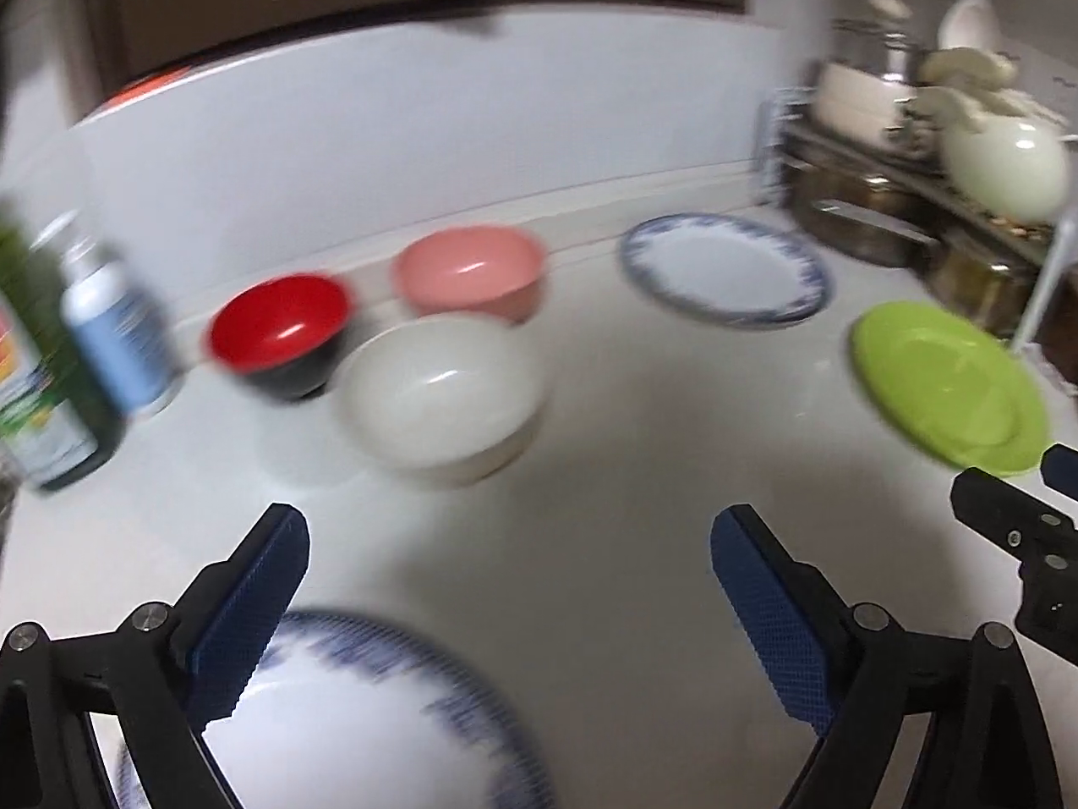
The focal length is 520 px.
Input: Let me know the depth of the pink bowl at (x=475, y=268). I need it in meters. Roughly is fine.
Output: It's about 0.46 meters away.
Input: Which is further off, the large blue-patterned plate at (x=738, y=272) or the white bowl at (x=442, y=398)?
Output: That's the large blue-patterned plate.
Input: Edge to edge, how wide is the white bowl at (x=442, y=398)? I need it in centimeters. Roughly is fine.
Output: Approximately 12 centimeters.
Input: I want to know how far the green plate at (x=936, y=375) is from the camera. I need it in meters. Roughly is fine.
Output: 0.34 meters from the camera.
